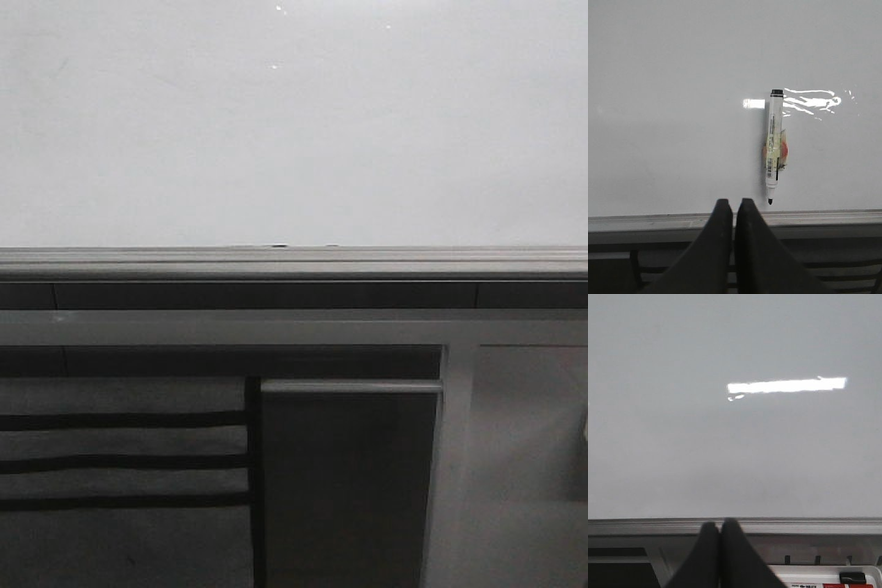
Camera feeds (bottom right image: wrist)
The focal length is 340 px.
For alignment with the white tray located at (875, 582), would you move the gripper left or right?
Right!

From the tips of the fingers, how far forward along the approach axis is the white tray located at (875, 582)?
Roughly 10.2 in ahead of the tips.

